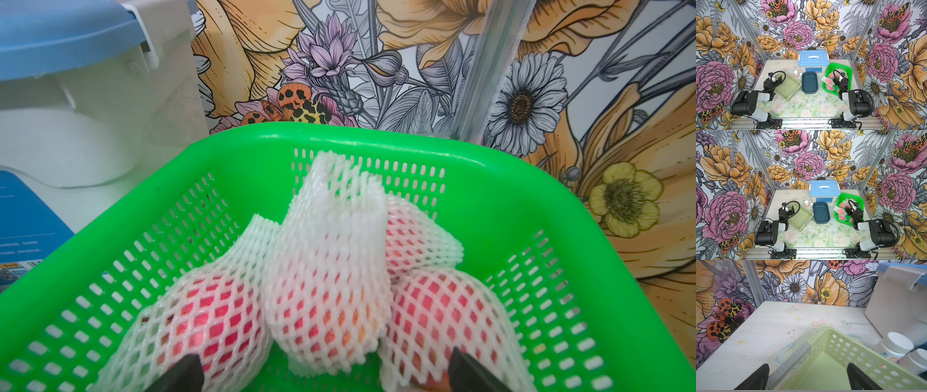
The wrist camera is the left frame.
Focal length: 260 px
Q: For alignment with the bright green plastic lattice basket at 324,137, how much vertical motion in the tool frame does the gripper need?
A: 0.047 m up.
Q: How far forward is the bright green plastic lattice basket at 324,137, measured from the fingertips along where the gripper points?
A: 0.162 m.
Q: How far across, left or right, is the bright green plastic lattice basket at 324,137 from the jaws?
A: 0.004 m left.
